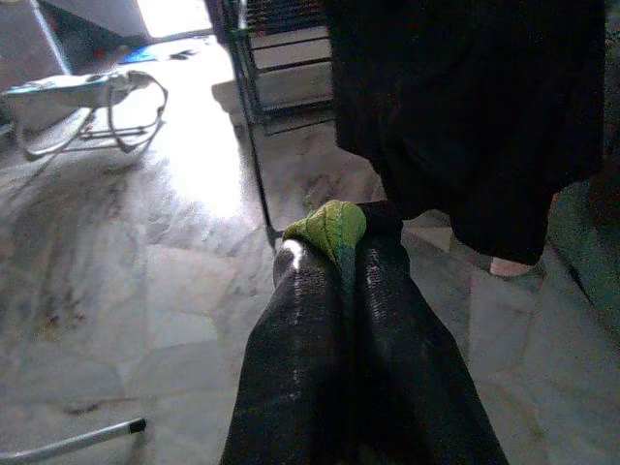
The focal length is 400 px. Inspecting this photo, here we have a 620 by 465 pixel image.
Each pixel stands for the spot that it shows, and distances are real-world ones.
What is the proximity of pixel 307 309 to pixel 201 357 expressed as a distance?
0.88 meters

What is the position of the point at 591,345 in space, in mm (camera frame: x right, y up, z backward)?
(568, -230, -789)

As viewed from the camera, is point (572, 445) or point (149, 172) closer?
point (572, 445)

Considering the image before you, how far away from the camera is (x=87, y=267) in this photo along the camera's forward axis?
44.35 inches

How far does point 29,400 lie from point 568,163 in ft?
3.57

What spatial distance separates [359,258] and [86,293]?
115.8 cm

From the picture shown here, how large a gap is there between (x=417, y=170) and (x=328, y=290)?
1.593 feet

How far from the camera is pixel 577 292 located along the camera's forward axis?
867mm

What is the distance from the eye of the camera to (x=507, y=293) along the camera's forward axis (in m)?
0.89

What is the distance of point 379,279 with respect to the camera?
0.239 feet

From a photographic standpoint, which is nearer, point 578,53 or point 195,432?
point 578,53

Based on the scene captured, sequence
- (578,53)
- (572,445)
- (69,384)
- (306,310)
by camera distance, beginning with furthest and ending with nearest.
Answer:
(69,384), (572,445), (578,53), (306,310)

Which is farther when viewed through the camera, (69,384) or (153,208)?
(153,208)

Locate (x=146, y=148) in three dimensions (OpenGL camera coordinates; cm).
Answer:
(-68.0, 34.4, -162.3)

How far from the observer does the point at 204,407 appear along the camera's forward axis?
78.7cm

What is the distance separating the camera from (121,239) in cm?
120.1

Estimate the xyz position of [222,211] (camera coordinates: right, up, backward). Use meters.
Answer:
(-0.280, 0.063, -1.242)

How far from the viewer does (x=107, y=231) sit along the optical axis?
4.080ft

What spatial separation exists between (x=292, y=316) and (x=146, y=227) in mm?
1281

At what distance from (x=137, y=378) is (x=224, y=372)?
0.20m

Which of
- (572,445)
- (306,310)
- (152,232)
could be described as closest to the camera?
(306,310)

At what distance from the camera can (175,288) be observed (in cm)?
102.5

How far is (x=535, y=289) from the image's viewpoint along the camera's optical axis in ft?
2.92
